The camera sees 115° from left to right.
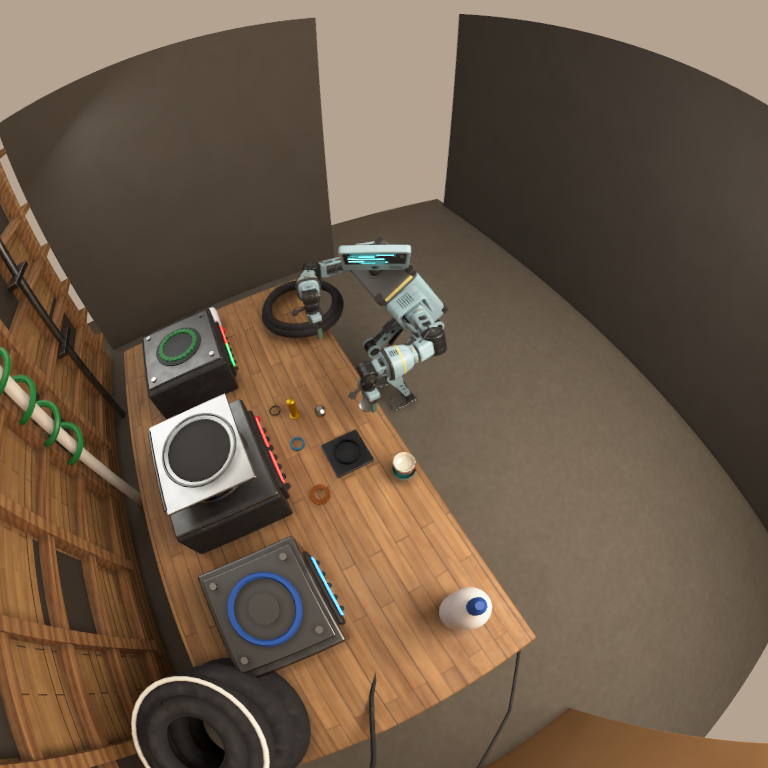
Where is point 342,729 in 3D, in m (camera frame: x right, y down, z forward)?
(-0.149, 1.243, 0.972)

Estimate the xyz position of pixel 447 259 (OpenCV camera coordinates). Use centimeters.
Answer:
(66.3, -129.9, 380.9)

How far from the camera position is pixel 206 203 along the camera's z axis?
265.9cm

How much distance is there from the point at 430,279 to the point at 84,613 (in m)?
3.702

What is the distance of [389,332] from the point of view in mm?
2406

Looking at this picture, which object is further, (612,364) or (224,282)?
(224,282)

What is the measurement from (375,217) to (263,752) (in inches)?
187.98

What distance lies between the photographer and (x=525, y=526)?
217.8 cm

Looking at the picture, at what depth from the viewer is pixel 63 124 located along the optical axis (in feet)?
5.002

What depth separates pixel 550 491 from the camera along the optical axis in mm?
2313

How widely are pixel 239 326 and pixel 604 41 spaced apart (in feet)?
11.064

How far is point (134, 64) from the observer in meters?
1.531

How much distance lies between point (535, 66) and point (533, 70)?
47 millimetres

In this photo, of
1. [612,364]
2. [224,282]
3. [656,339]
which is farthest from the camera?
[224,282]

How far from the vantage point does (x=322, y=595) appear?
1.134m

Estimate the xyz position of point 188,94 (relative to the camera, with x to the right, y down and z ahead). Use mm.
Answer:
(-1396, -2067, 1923)

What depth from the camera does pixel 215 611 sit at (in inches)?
41.48

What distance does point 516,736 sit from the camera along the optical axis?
1.388 m

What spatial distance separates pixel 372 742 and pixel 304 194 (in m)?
3.698

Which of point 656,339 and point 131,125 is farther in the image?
point 656,339

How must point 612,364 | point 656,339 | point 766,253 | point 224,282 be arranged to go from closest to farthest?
point 766,253, point 656,339, point 612,364, point 224,282

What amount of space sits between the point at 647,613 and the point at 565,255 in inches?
121.31

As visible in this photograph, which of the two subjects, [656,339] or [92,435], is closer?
[92,435]
